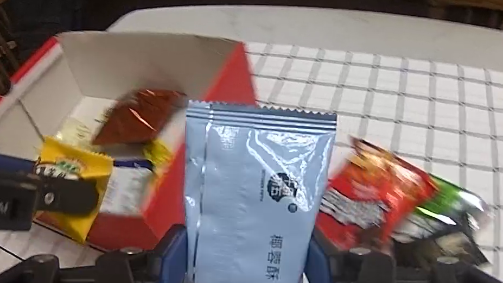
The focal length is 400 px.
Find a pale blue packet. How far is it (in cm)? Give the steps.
Position in the image: (260, 199)
Edges: (184, 207), (315, 217)
Apparent span = sqrt((315 - 184)^2 + (217 - 207)^2) = 131 px
Real span ≈ 4.5 cm
Depth = focal length * real span / apparent span = 400 * 4.5 / 131 = 13.7 cm
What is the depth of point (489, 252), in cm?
30.4
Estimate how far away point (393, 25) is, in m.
0.559
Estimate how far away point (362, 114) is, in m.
0.445
